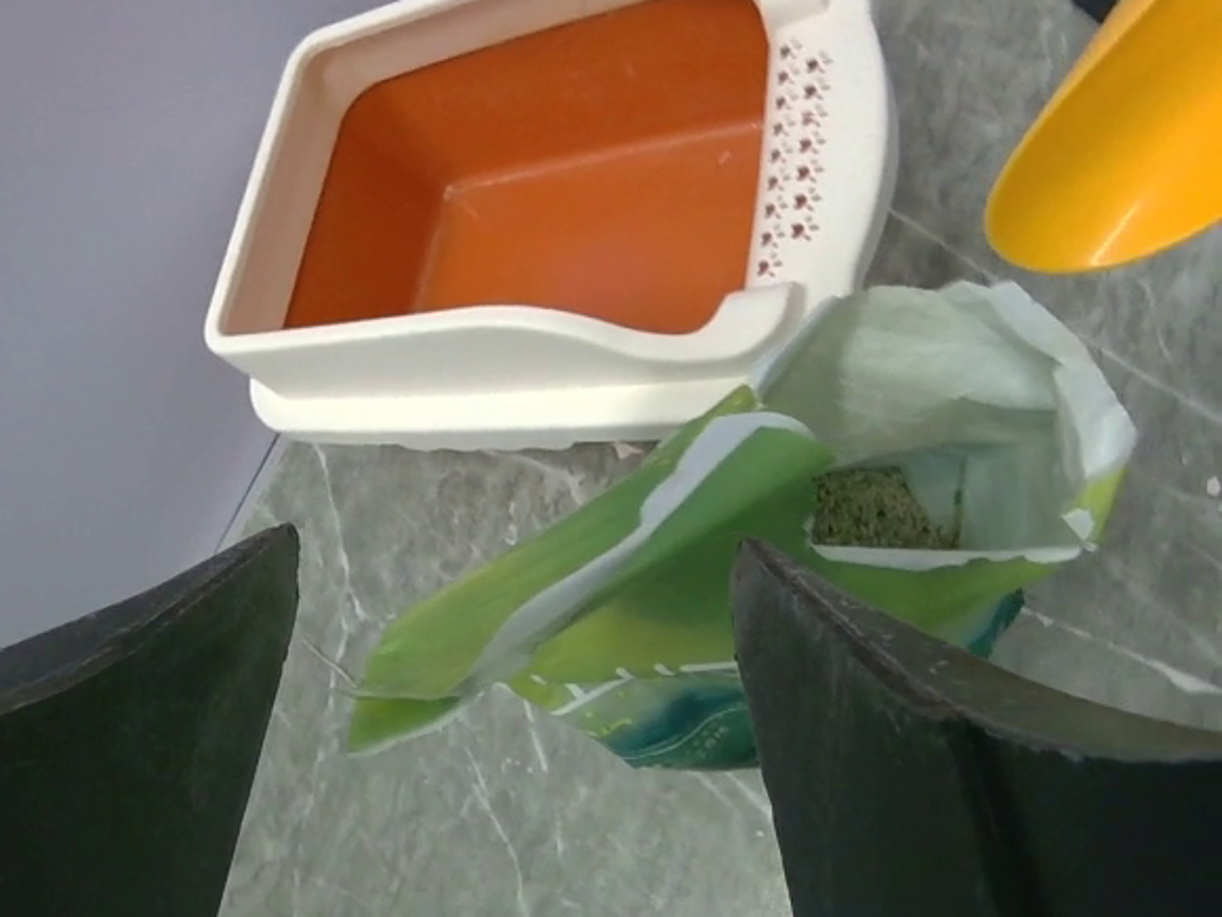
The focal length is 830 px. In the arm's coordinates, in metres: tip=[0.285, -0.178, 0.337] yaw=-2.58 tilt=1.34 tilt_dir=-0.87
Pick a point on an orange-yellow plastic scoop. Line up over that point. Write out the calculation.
Orange-yellow plastic scoop: at (1111, 179)
Where the gripper would land: (590, 595)
Gap right in the picture ≈ 0.119 m
Gap up in the picture ≈ 0.099 m
Picture right, in the arm's axes = (cos(yaw), sin(yaw)) = (cos(-2.58), sin(-2.58)) = (-0.846, -0.533)
Picture up, in the arm's axes = (-sin(yaw), cos(yaw)) = (0.533, -0.846)
Move = gap right · picture right + gap up · picture up = 0.119 · (-0.846, -0.533) + 0.099 · (0.533, -0.846) = (-0.048, -0.147) m
Goal = tip + move = (0.285, -0.178) + (-0.048, -0.147) = (0.237, -0.325) m
Distance to move = √((-0.048)² + (-0.147)²) = 0.155 m
Lined up before moving (within 0.02 m)? 0.155 ≥ 0.02, so no
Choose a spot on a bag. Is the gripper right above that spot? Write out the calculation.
Bag: at (953, 390)
Where the gripper would land: (590, 595)
Gap right in the picture ≈ 0.076 m
Gap up in the picture ≈ 0.077 m
Picture right, in the arm's axes = (cos(yaw), sin(yaw)) = (cos(-2.58), sin(-2.58)) = (-0.846, -0.533)
Picture up, in the arm's axes = (-sin(yaw), cos(yaw)) = (0.533, -0.846)
Move = gap right · picture right + gap up · picture up = 0.076 · (-0.846, -0.533) + 0.077 · (0.533, -0.846) = (-0.023, -0.106) m
Goal = tip + move = (0.285, -0.178) + (-0.023, -0.106) = (0.262, -0.284) m
Distance to move = √((-0.023)² + (-0.106)²) = 0.108 m
Lined up (within 0.02 m)? 0.108 ≥ 0.02, so no
